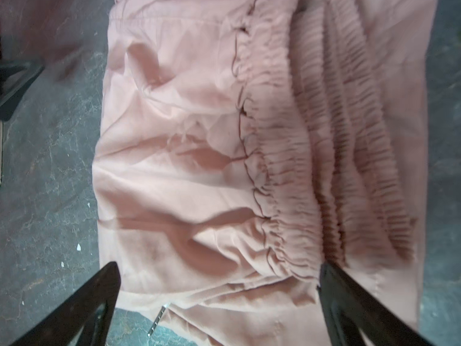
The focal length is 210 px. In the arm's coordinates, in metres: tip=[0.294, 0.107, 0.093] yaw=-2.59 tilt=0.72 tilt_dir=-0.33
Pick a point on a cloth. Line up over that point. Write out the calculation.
Cloth: at (259, 165)
Spot straight below the gripper: (246, 245)
Error right in the picture ≈ 0.011 m
Error up in the picture ≈ 0.048 m
Picture right, in the arm's axes = (cos(yaw), sin(yaw)) = (cos(-2.59), sin(-2.59)) = (-0.852, -0.524)
Picture up, in the arm's axes = (-sin(yaw), cos(yaw)) = (0.524, -0.852)
Move = error right × picture right + error up × picture up = 0.011 × (-0.852, -0.524) + 0.048 × (0.524, -0.852) = (0.016, -0.047) m
Target = tip + move = (0.294, 0.107) + (0.016, -0.047) = (0.310, 0.060) m
Distance to move = √(0.016² + (-0.047)²) = 0.050 m
Already lined up (within 0.02 m)? 0.050 ≥ 0.02, so no
